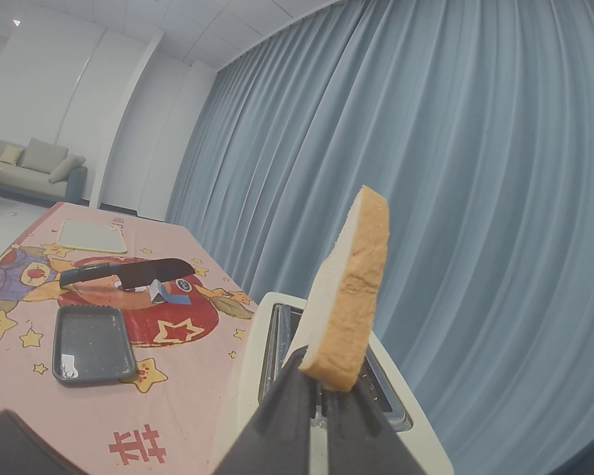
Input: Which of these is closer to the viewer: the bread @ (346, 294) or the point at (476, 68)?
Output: bread @ (346, 294)
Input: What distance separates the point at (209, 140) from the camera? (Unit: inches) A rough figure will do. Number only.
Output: 105
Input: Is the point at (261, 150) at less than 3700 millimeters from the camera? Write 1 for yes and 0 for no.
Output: 1
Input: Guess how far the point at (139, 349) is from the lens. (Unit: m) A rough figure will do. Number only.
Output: 0.27
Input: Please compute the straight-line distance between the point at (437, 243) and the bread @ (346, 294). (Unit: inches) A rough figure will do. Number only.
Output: 30
